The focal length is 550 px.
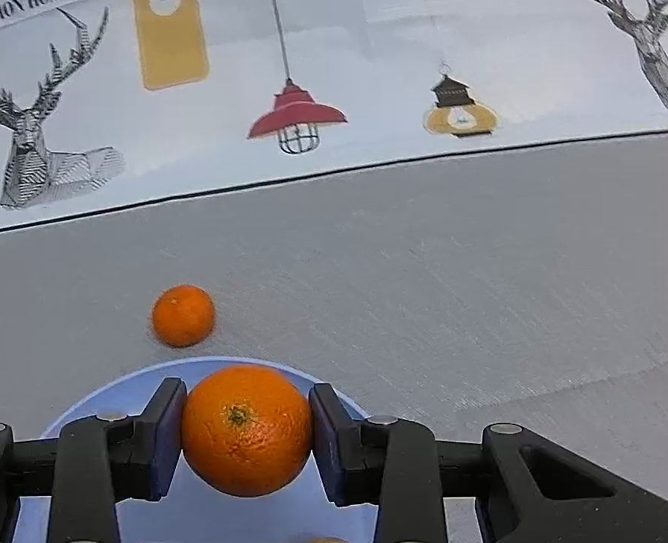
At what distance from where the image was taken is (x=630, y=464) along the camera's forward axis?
0.790 ft

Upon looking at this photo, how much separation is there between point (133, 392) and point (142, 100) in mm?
295

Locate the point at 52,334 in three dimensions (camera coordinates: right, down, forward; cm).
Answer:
(-18.4, 4.2, 33.3)

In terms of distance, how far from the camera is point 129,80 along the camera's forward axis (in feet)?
1.507

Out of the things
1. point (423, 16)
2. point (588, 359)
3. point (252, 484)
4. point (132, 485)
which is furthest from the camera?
point (423, 16)

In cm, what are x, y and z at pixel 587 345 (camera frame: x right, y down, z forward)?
(14.5, 4.1, 29.3)

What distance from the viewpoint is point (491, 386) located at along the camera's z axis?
11.16 inches

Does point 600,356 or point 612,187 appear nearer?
point 600,356

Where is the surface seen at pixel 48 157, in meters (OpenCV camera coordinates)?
(-0.259, -0.105, 0.456)

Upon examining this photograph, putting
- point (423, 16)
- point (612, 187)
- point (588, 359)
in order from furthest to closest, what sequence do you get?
point (423, 16) > point (612, 187) > point (588, 359)

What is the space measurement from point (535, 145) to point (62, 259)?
14.89 inches

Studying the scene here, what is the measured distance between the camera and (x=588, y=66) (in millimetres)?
465

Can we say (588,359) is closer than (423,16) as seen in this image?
Yes

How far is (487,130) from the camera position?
43.3cm

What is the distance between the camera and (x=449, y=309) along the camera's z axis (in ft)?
1.053

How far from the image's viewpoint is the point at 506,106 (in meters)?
0.451

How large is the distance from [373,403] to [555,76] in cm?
35.6

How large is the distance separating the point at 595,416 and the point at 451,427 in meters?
0.078

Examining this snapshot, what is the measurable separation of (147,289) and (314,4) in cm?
28.7

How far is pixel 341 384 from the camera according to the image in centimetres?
29.3

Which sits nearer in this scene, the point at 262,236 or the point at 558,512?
the point at 558,512

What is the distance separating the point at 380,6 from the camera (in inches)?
17.86

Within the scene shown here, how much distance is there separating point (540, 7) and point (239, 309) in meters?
0.393
